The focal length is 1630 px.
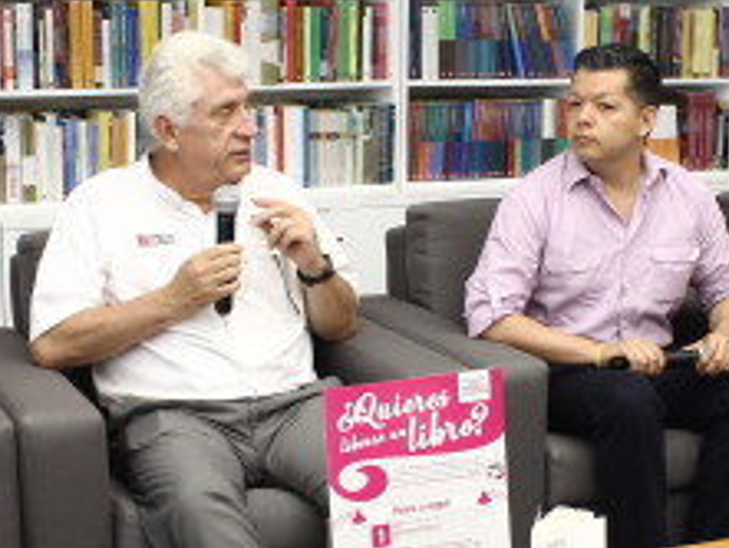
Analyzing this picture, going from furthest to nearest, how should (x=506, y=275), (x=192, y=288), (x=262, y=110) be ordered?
(x=262, y=110), (x=506, y=275), (x=192, y=288)

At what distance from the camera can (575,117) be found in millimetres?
3529

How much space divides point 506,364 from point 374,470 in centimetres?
107

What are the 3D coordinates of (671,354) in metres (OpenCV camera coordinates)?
(0.66, 0.17, 3.46)

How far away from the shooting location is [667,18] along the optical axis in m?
5.47

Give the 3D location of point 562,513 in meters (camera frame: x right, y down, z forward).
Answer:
(0.28, 0.34, 2.30)

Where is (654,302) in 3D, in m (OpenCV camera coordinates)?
(0.65, 0.06, 3.57)

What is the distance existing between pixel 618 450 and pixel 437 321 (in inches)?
22.1

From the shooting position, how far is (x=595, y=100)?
11.4 ft

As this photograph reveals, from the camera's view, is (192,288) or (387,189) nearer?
(192,288)

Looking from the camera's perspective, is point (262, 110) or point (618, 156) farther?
point (262, 110)

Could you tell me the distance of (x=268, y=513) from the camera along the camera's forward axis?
2.91 m

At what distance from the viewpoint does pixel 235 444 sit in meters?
3.05

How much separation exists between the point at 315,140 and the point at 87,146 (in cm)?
70

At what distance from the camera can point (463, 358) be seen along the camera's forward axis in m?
3.25

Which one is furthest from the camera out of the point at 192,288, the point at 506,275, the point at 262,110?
the point at 262,110

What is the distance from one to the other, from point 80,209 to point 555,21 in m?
2.60

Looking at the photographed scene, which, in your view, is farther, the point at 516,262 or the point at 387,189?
the point at 387,189

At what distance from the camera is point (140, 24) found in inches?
188

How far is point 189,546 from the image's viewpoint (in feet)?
9.05

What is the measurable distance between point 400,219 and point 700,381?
1716 mm

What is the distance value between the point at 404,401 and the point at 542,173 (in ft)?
5.17

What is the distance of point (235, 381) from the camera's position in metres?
3.12
